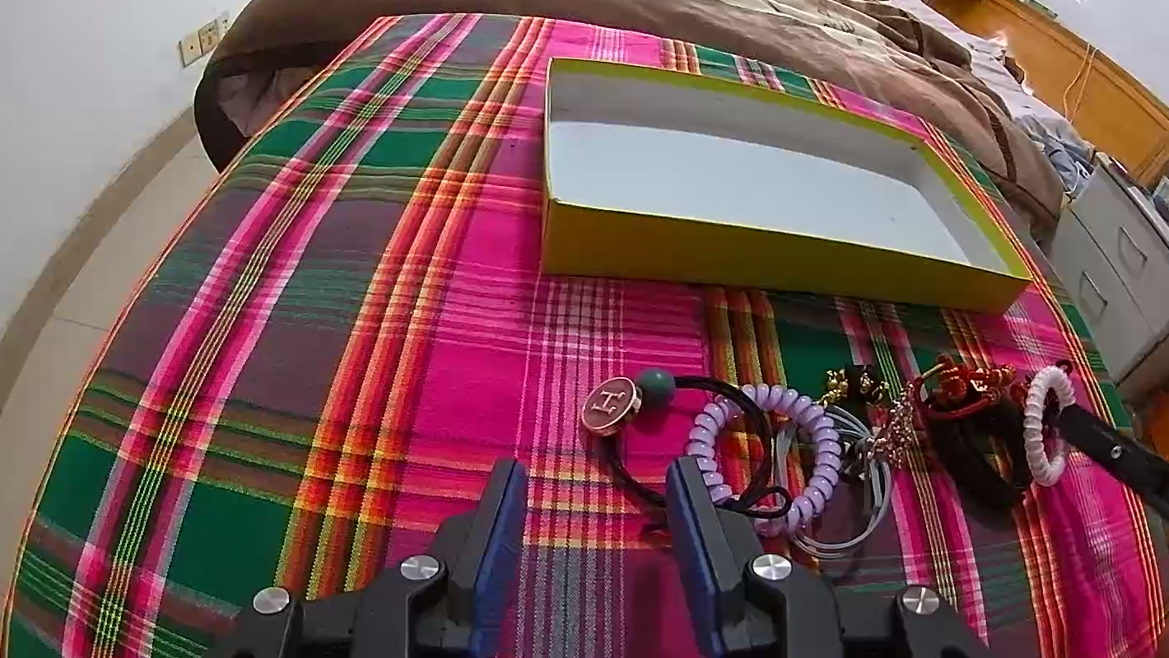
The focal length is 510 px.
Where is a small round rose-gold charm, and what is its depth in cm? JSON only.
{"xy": [617, 397], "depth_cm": 15.4}
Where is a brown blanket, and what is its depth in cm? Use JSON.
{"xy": [813, 21], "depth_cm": 86.9}
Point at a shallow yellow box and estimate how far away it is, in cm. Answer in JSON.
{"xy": [672, 174], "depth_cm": 25.0}
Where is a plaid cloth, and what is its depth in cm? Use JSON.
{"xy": [315, 379], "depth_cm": 14.7}
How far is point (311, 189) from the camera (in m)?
0.20
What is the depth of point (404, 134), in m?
0.24
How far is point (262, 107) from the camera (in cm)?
67.8
